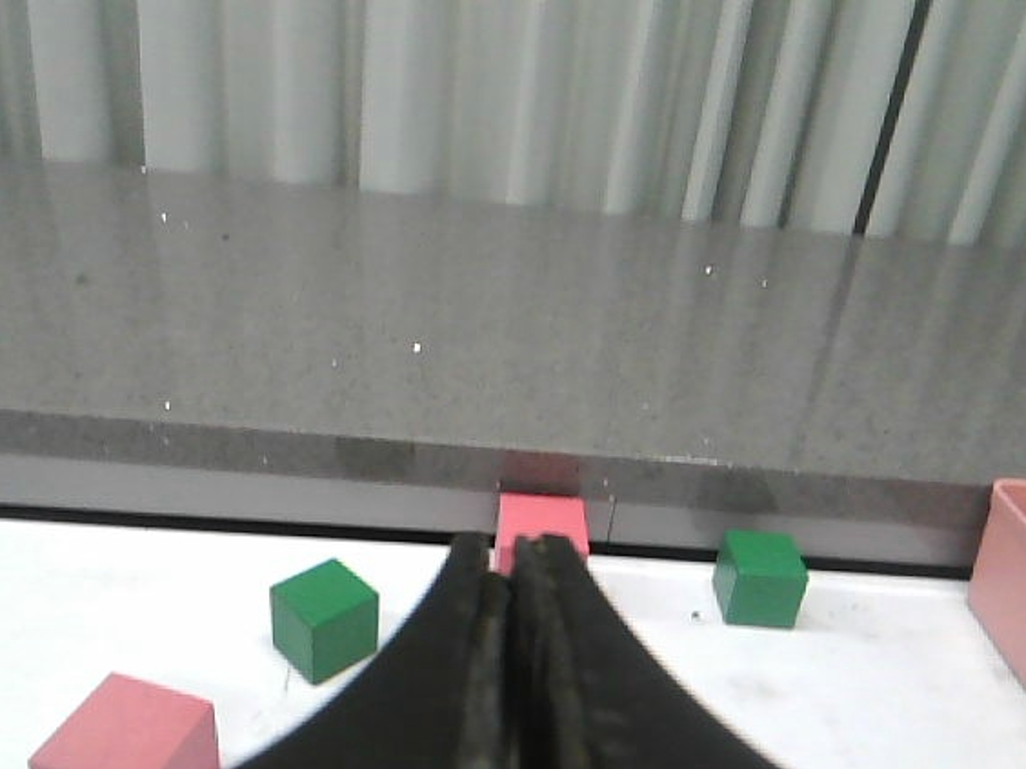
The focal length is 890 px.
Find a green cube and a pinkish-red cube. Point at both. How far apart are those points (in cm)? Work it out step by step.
Green cube: at (324, 609), depth ≈ 53.4 cm
Pinkish-red cube: at (139, 744), depth ≈ 42.6 cm
Offset across the image ≈ 7.4 cm
Depth offset = 53.4 - 42.6 = 10.8 cm
Total distance = √(offset across the image² + depth offset²) = √(7.4² + 10.8²) = 13.1 cm
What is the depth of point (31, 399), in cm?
62.8
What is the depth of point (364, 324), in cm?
79.1
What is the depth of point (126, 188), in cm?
108.3
